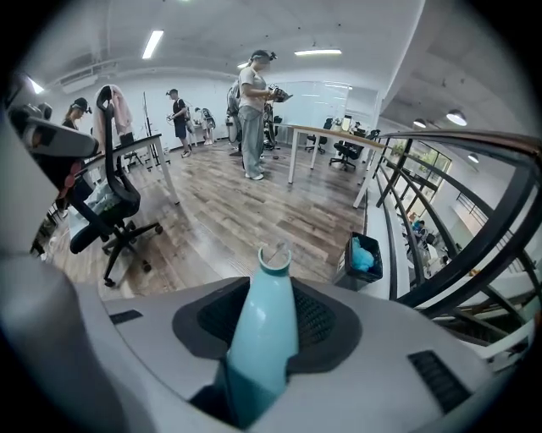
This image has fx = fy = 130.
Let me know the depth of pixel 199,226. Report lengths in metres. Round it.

1.05m.

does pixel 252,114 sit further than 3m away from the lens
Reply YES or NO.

NO.

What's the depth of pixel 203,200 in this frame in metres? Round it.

1.36m.

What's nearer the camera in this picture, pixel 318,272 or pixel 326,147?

Pixel 318,272.

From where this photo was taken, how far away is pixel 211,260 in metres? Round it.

0.80m.

